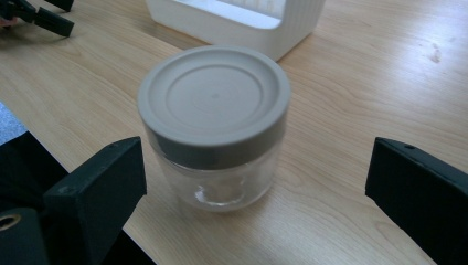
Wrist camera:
(1) Could you tell me whether the lid would fit into a gap 5 cm wide? Answer yes or no.
Solution: no
